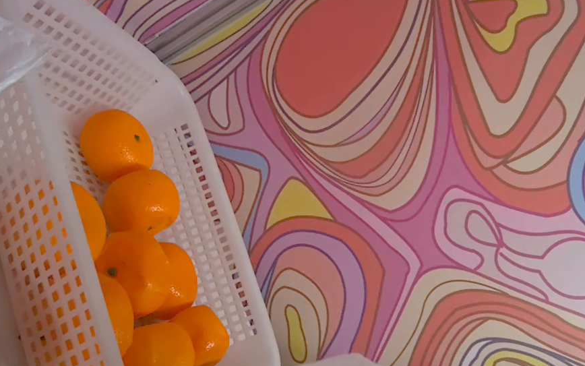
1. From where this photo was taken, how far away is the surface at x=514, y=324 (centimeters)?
65.8
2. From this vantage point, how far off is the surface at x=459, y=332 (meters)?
0.676
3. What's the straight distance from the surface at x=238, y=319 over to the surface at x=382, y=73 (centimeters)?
44.3
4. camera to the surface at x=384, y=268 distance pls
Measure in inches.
28.1
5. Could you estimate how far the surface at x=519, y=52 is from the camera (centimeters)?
69.7
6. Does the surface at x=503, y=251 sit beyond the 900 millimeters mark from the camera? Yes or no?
No
